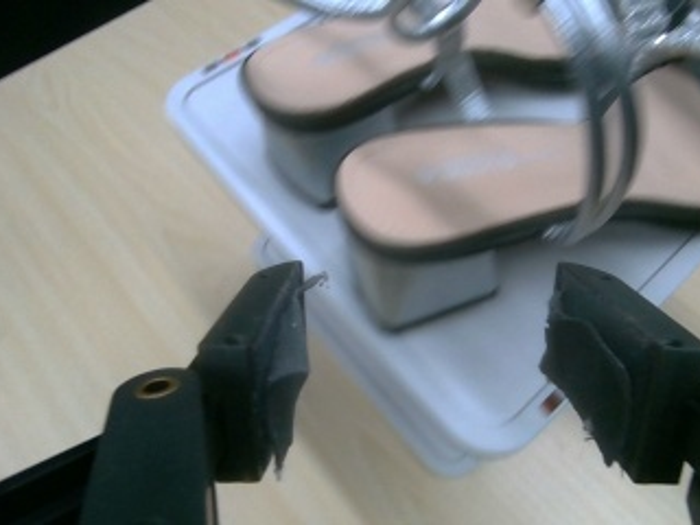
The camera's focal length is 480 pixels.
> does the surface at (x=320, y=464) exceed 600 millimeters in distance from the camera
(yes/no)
No.
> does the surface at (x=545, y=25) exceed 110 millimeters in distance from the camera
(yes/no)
Yes.
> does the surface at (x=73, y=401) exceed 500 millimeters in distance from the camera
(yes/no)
No.
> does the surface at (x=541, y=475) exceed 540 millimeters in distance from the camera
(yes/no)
No.
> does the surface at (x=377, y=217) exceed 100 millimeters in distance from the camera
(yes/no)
Yes.
